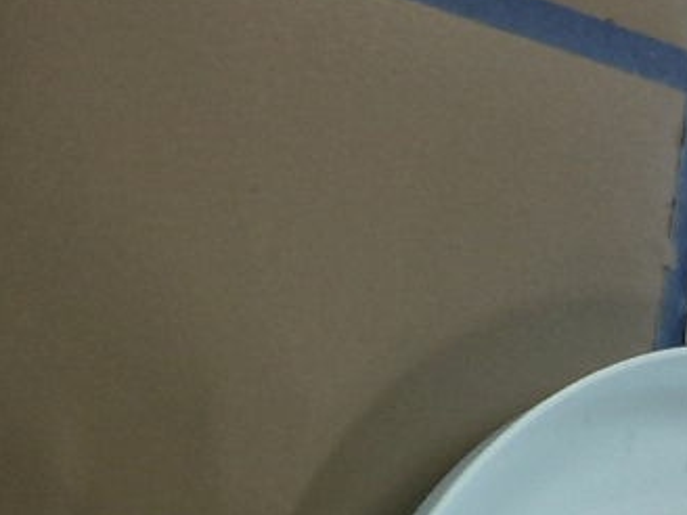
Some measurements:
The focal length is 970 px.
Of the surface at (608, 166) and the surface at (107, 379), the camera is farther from the surface at (608, 166).
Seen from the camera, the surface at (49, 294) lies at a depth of 17.5 centimetres.
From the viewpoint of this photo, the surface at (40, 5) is 17.8 centimetres away.
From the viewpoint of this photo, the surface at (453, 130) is 21.2 centimetres away.
